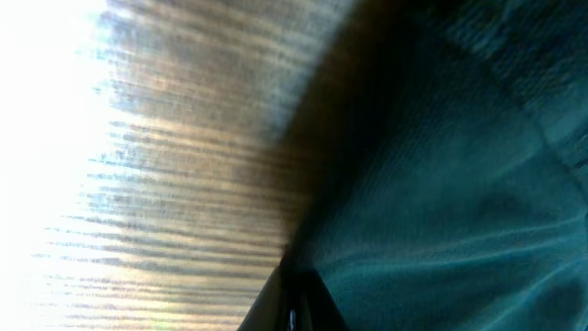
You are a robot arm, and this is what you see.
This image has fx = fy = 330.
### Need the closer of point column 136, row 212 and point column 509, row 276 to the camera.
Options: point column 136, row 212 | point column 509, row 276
point column 136, row 212

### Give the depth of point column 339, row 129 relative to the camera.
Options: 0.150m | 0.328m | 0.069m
0.069m

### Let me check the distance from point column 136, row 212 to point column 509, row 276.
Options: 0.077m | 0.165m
0.165m

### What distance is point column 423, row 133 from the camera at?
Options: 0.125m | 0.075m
0.075m

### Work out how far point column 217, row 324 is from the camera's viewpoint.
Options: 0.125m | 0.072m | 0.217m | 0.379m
0.125m

